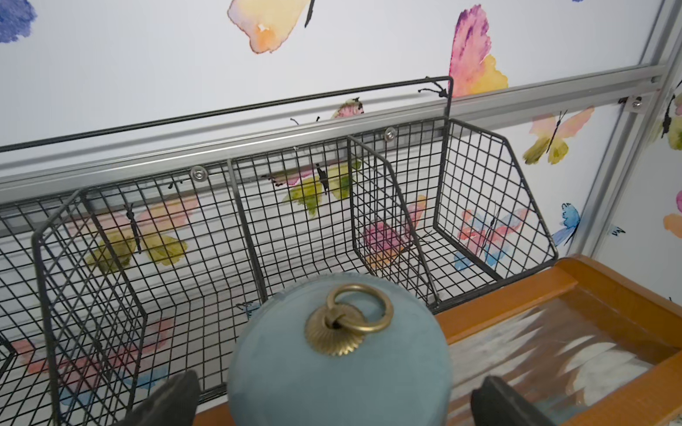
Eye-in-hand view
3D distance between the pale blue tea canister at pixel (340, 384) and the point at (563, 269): 10 inches
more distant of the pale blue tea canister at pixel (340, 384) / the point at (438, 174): the point at (438, 174)
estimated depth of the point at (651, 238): 20 inches
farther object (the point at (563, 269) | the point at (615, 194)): the point at (615, 194)
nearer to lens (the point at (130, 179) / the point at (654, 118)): the point at (130, 179)
